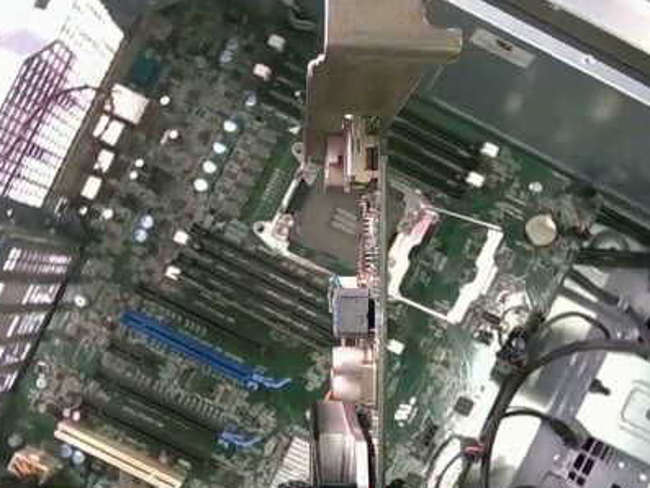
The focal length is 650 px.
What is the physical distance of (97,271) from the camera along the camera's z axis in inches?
16.20

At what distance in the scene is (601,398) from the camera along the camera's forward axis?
1.091 ft

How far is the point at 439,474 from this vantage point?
1.335 feet

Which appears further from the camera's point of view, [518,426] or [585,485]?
[518,426]

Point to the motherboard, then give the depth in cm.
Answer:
[220, 284], 41.0 cm

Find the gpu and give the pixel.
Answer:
[356, 400]

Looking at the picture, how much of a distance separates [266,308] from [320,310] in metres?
0.04

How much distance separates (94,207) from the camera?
409 millimetres

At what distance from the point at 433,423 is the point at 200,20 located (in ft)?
0.98

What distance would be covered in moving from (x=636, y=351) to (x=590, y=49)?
0.17 m

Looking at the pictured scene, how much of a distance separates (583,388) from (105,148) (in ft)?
1.02

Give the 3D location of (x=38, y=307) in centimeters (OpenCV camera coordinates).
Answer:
(-17.3, 3.8, 38.3)

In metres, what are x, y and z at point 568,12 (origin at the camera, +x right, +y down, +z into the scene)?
(0.099, -0.094, 0.273)

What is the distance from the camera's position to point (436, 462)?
0.41 meters

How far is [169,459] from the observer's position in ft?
1.31

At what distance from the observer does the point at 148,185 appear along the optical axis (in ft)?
1.33

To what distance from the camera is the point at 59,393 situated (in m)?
0.41
